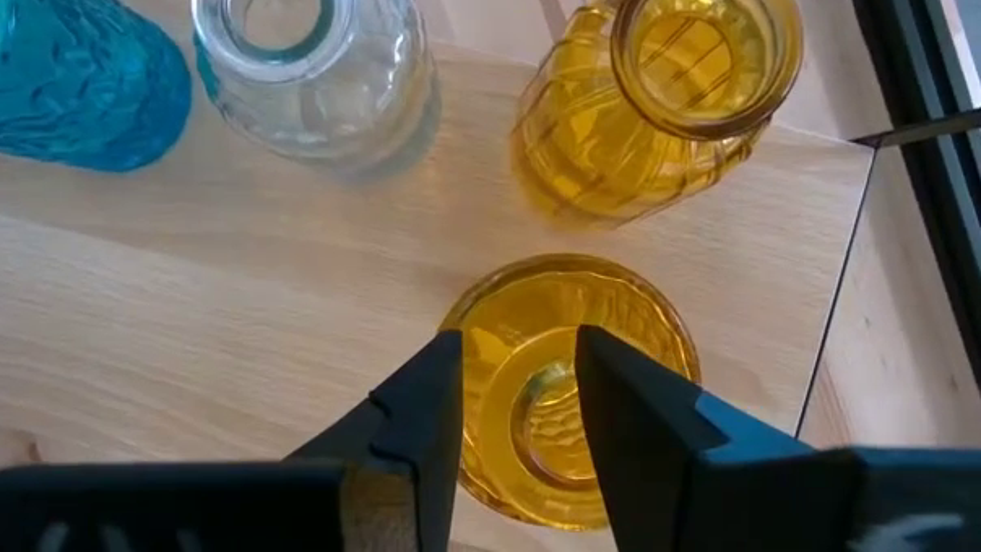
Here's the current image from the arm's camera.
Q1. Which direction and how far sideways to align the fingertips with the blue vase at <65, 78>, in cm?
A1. The TCP must translate sideways to align with the blue vase at <65, 78>, by 12.7 cm to the left.

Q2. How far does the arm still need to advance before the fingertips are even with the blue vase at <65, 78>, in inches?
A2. Measured along the approach axis, the fingertips are short of the blue vase at <65, 78> by 2.4 in.

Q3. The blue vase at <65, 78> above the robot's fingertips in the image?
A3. Yes.

